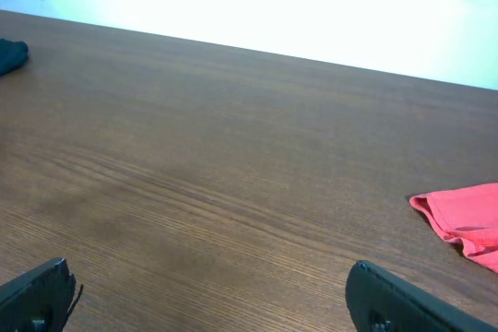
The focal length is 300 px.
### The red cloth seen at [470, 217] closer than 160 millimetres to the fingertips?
No.

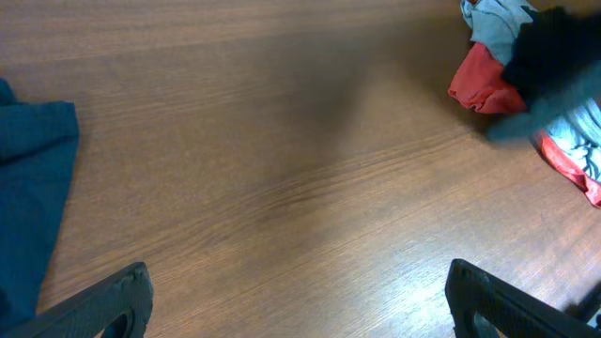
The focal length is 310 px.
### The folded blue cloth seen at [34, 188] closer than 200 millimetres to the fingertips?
No.

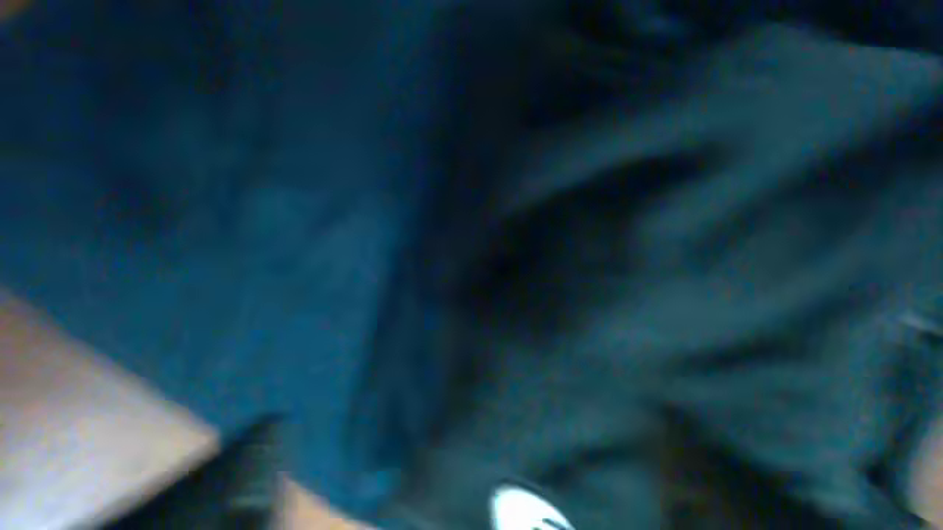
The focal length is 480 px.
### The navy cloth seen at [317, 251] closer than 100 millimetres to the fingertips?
Yes.

